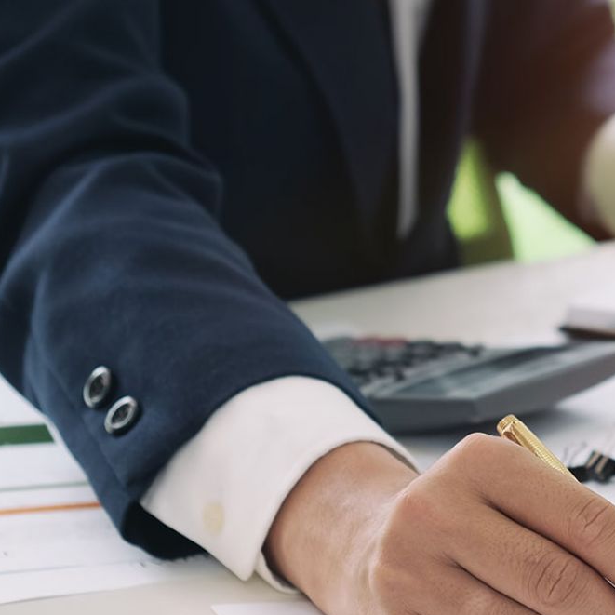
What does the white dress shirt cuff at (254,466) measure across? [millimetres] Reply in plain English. Probably around 86 millimeters.
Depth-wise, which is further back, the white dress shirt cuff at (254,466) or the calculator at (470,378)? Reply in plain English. The calculator is more distant.
